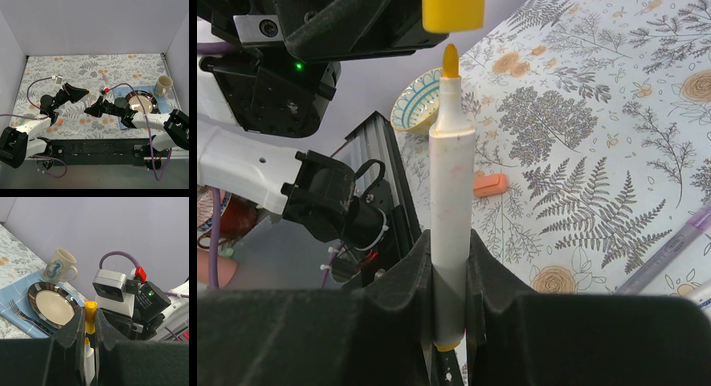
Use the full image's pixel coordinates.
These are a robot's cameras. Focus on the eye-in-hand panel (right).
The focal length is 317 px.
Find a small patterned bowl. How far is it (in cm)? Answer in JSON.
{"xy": [414, 101], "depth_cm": 52.9}
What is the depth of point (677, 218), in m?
0.251
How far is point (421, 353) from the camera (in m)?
0.073
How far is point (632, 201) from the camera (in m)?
0.278
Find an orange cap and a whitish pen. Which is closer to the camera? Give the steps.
Orange cap: pixel (490, 184), depth ≈ 36.4 cm
Whitish pen: pixel (452, 201), depth ≈ 9.2 cm
Depths: 9.2 < 36.4
Closer to the camera: whitish pen
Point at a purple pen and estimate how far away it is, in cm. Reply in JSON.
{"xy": [671, 249], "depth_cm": 23.4}
